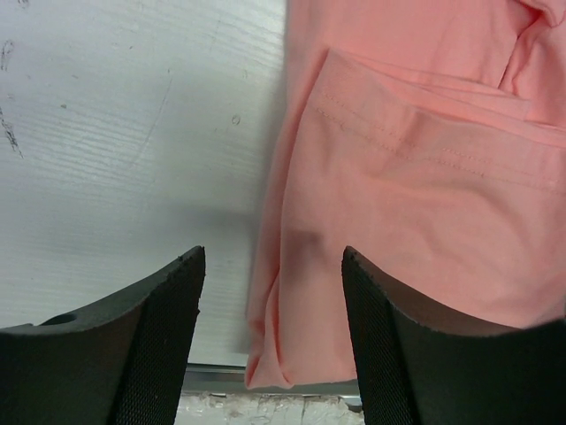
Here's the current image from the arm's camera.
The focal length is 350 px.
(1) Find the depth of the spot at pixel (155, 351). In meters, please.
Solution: The camera is 0.095 m from the spot at pixel (155, 351).
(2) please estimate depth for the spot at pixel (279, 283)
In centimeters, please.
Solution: Close to 17.6 cm.
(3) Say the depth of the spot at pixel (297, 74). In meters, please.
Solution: 0.158 m.
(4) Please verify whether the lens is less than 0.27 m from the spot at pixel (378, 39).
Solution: yes
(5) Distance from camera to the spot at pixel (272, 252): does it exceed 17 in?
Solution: no
